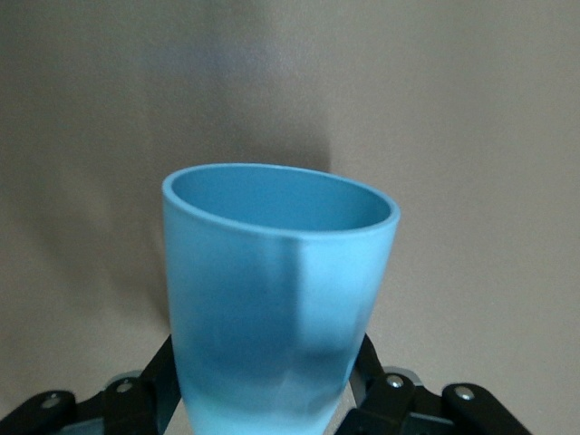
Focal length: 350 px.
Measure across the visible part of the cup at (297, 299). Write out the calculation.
True size ≈ 6.9 cm
Opposite edges: (169, 299), (374, 299)
Size in pixels = 374 - 169 = 205 px
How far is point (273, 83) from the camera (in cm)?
16.4
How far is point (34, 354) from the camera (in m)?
0.162
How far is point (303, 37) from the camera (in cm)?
16.4
